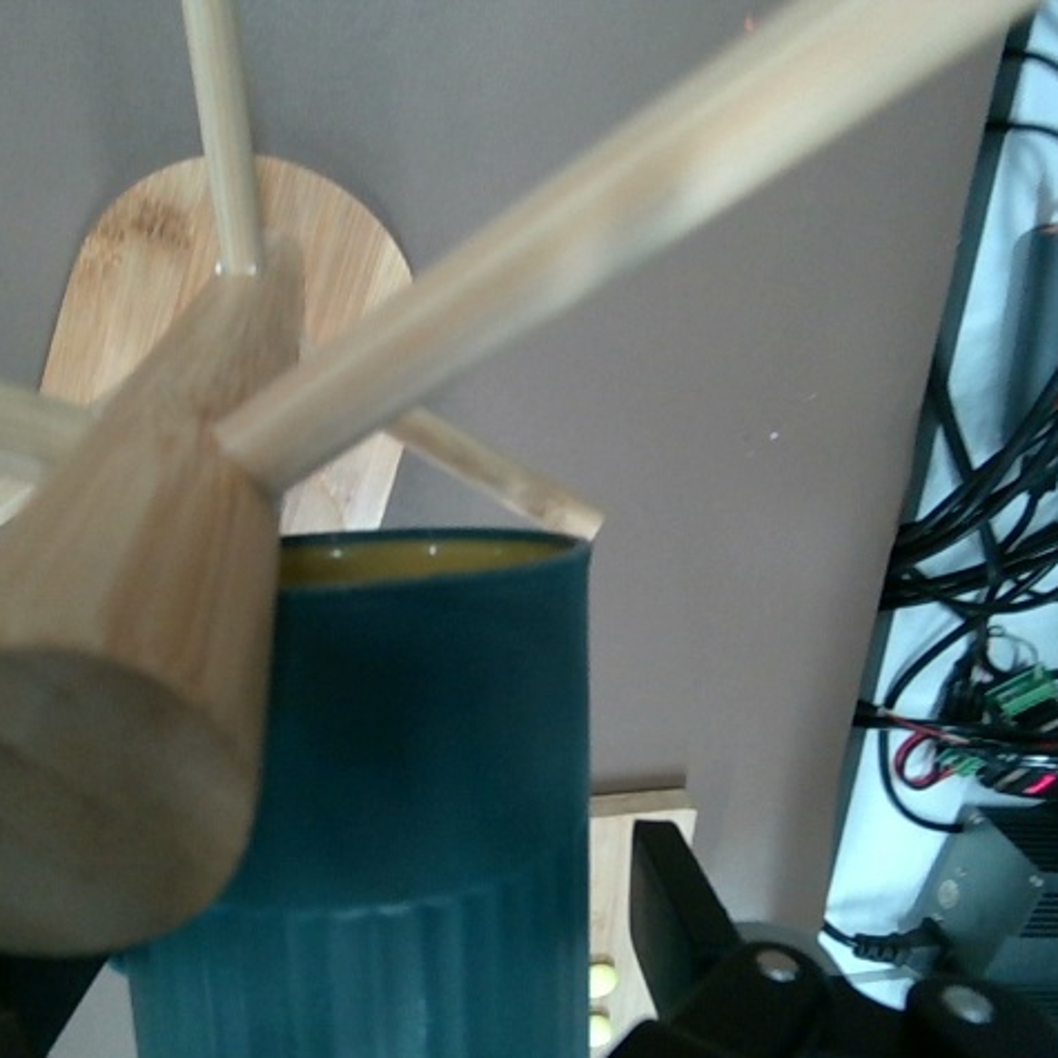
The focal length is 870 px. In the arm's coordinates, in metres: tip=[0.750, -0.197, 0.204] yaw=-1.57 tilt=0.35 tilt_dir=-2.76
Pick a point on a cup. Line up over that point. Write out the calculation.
Cup: pixel (424, 780)
Spot straight below the gripper: (335, 505)
Gap right in the picture ≈ 0.004 m
Gap up in the picture ≈ 0.061 m (measured parallel to the ground, though from here the point appears below the landing spot)
Picture right, in the arm's axes = (cos(yaw), sin(yaw)) = (cos(-1.57), sin(-1.57)) = (0.001, -1.000)
Picture up, in the arm's axes = (-sin(yaw), cos(yaw)) = (1.000, 0.001)
Move = gap right × picture right + gap up × picture up = 0.004 × (0.001, -1.000) + 0.061 × (1.000, 0.001) = (0.061, -0.004) m
Goal = tip + move = (0.750, -0.197) + (0.061, -0.004) = (0.811, -0.201) m
Distance to move = √(0.061² + (-0.004)²) = 0.061 m
Lined up before moving (within 0.02 m)? 0.061 ≥ 0.02, so no
